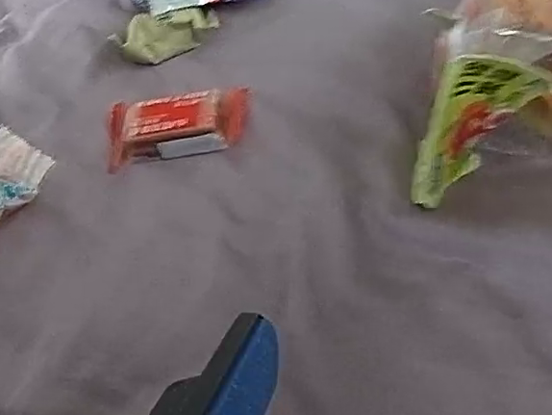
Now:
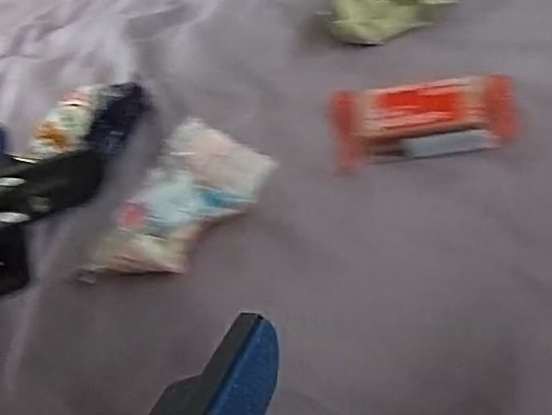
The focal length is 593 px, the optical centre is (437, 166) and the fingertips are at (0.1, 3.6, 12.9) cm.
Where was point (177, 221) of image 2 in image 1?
out of view
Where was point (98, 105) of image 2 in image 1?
out of view
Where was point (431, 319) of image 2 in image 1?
[160, 285]
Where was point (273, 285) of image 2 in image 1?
[49, 261]
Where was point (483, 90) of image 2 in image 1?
[220, 101]
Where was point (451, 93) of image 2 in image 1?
[196, 104]
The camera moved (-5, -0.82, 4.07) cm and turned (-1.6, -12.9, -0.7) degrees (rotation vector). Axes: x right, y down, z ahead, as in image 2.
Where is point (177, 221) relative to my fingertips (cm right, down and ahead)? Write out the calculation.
Same point in image 1: out of view, so can't triangulate
Depth ≈ 18.5 cm
Right of the camera ≈ -8.7 cm
Down from the camera ≈ 1.8 cm
From the fingertips = (right, down, depth) - fingertips = (-8.7, 1.8, 18.5) - (0.1, 3.6, 12.9) = (-8.8, -1.8, 5.6) cm
Is that point where the fingertips would close? no
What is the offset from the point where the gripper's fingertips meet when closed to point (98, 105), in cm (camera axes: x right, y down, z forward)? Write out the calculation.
Same point in image 1: out of view, so can't triangulate
Depth ≈ 20.5 cm
Right of the camera ≈ -13.3 cm
Down from the camera ≈ -2.4 cm
From the fingertips = (right, down, depth) - fingertips = (-13.3, -2.4, 20.5) - (0.1, 3.6, 12.9) = (-13.4, -6.0, 7.6) cm
Is that point where the fingertips would close? no
